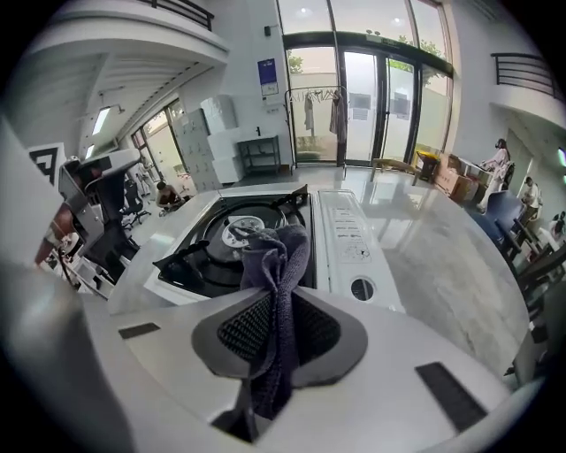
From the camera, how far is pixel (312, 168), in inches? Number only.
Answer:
100.8
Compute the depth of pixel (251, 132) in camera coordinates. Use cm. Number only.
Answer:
223.6
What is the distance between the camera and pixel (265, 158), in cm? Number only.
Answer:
251.6
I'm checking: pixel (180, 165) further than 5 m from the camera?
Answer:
Nope
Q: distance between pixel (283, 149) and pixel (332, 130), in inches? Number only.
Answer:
38.0
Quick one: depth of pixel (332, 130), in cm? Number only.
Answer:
206.1
